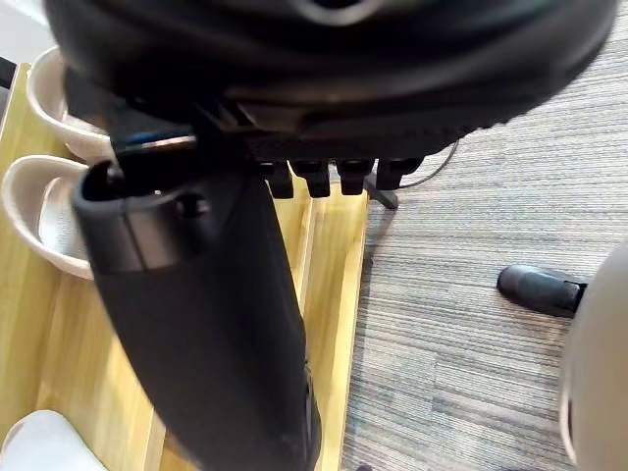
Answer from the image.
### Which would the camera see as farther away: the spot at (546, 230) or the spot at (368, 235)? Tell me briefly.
I think the spot at (368, 235).

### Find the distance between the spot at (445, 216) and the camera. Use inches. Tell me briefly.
Maybe 22.5 inches.

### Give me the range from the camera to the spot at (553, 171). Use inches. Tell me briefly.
Close to 19.8 inches.

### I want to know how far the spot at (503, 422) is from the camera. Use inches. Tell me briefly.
I'd estimate 18.7 inches.

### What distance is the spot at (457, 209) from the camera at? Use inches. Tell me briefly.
Somewhere near 22.2 inches.

